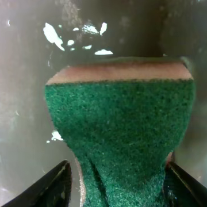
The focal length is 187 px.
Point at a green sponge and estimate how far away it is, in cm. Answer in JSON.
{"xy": [118, 115], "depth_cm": 7.0}
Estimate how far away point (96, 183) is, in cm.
8.4
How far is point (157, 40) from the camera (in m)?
0.08
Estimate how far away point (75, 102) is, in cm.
7.0
